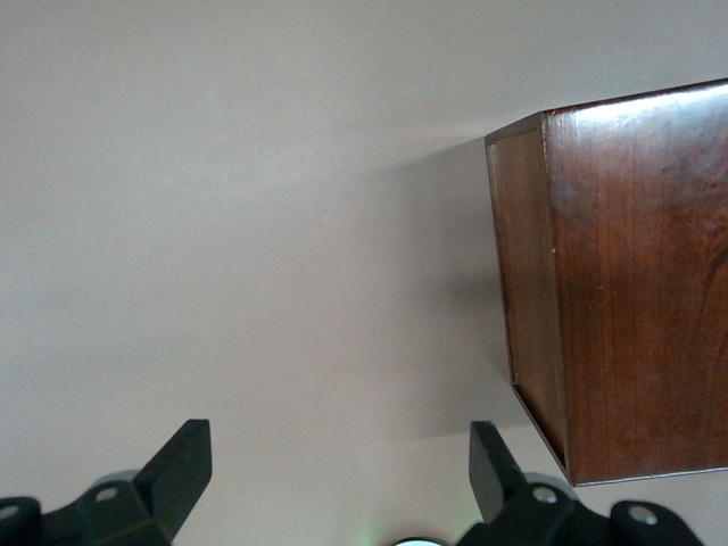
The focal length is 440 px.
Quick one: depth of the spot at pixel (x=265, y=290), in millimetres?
610
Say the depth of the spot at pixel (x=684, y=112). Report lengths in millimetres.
342
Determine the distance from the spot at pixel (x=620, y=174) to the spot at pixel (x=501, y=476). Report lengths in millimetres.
322
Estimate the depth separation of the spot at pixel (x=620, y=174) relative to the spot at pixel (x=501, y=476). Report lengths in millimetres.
237
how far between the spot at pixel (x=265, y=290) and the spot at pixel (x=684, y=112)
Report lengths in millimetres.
494
